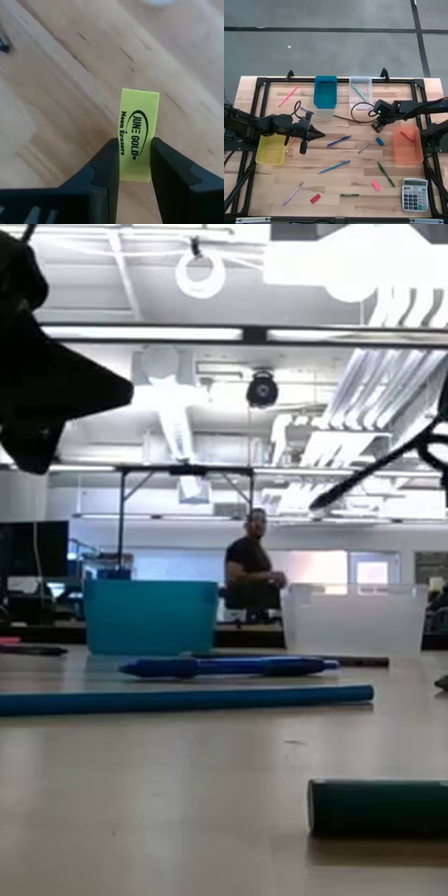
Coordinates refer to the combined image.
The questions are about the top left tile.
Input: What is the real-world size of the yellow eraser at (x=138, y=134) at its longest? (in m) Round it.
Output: 0.05
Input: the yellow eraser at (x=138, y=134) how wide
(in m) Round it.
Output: 0.02
